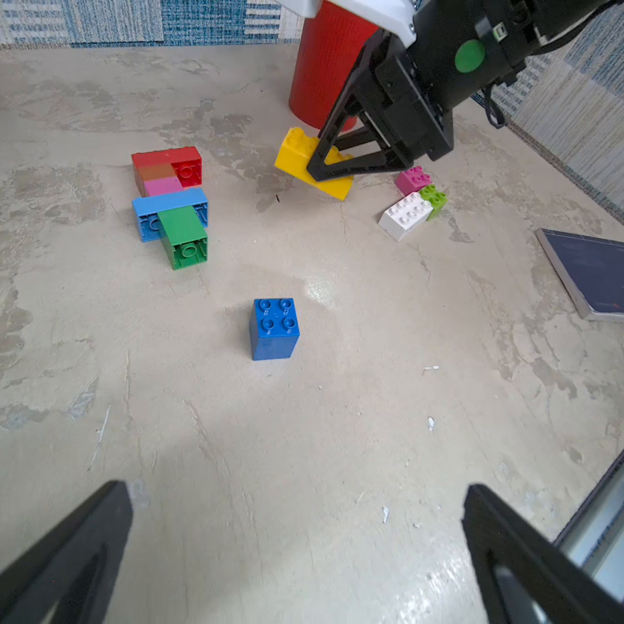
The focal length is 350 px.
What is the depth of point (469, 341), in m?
0.341
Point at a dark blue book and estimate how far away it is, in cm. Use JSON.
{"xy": [620, 284], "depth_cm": 42.8}
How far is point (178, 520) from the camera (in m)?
0.214
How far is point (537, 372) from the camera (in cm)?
34.0
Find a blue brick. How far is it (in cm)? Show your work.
Pixel: (273, 326)
Opposite edges: (273, 298), (276, 358)
Apparent size = √((276 − 273)² + (358 − 298)²) = 60 px
Actual size ≈ 4.4 cm
Distance from the camera = focal length × actual size ÷ apparent size = 350 × 4.4 ÷ 60 = 25.7 cm
